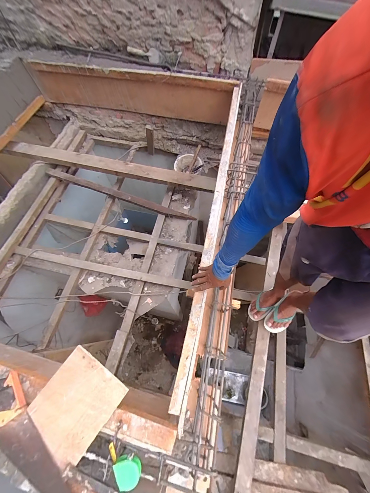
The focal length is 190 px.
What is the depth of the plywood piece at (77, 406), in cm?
56.8
